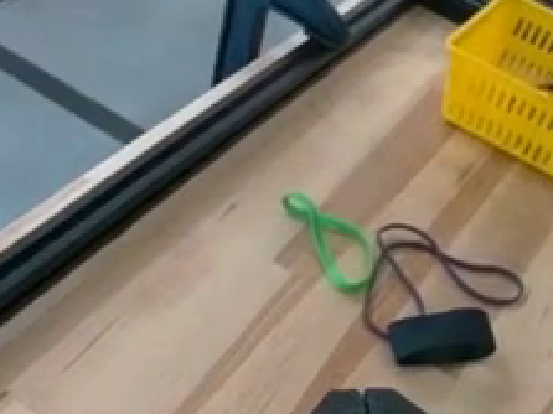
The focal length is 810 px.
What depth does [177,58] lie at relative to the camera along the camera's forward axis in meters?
2.165

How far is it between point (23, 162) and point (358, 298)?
4.801 feet

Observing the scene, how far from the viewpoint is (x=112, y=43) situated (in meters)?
2.161

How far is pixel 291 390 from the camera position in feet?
1.202

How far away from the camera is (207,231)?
1.420 feet

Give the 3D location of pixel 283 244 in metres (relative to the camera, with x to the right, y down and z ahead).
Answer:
(0.004, 0.021, 0.436)

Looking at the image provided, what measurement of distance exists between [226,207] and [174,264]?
0.178 feet

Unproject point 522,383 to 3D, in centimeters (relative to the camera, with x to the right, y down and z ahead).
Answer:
(12.3, 8.9, 39.4)

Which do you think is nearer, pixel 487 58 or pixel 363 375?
pixel 363 375

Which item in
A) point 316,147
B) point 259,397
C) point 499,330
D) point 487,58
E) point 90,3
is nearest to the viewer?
point 259,397

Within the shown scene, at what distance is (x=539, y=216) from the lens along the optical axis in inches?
19.52

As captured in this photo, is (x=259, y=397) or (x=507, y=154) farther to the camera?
(x=507, y=154)

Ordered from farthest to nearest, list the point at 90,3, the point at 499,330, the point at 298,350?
1. the point at 90,3
2. the point at 499,330
3. the point at 298,350

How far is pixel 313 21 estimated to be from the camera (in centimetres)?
56.2

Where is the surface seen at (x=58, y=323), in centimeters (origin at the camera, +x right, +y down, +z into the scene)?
(-10.1, 5.4, 37.0)

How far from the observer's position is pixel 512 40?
1.980 ft

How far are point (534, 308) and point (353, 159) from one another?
0.143 m

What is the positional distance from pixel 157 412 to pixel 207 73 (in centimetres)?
184.8

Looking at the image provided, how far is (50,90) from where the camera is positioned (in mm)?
1964

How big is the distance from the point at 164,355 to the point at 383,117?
0.811 feet

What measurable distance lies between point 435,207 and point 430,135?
7.2cm

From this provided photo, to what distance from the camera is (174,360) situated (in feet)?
1.204

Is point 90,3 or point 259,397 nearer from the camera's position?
point 259,397
